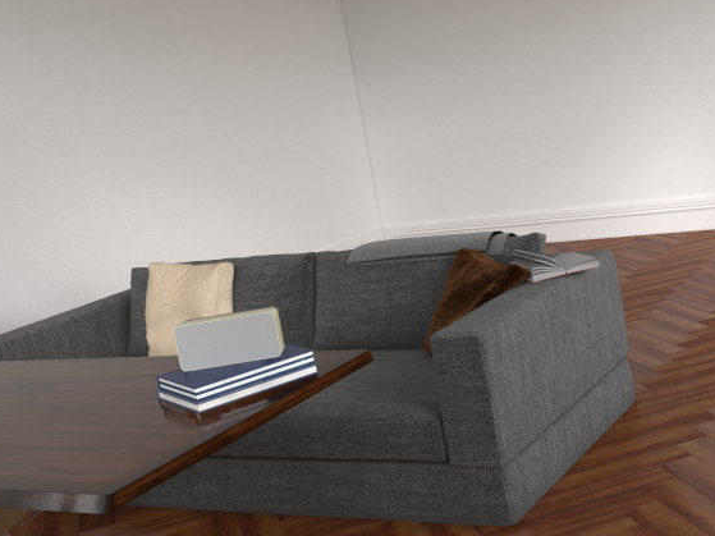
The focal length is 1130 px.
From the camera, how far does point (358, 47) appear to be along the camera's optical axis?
935cm

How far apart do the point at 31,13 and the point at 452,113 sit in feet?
11.6

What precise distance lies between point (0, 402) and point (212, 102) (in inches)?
189

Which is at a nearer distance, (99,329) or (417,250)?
(417,250)

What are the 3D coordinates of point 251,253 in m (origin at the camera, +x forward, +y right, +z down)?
(8.21, -0.75, -0.10)

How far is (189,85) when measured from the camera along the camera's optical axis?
7.78 meters

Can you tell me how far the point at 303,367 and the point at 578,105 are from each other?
5894 mm

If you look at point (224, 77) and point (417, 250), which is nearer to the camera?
point (417, 250)

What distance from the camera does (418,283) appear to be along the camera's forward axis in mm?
4688

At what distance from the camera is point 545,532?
3578 millimetres

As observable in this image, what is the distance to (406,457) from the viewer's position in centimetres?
385

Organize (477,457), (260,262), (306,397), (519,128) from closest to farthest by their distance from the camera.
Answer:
(306,397), (477,457), (260,262), (519,128)

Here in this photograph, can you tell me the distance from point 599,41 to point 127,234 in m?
3.67

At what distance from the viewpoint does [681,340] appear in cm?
539

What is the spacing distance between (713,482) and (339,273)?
190cm

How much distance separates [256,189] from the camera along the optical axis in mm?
8301

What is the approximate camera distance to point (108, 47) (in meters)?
7.18

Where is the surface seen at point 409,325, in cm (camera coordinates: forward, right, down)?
(470, 22, 24)

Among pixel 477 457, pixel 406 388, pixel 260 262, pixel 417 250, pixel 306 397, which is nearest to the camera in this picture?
pixel 306 397

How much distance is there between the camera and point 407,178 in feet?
30.8

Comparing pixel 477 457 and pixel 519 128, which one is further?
pixel 519 128

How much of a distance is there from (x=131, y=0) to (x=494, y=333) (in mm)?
4593

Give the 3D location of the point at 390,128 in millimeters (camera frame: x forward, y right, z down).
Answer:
(9370, 276, -1156)
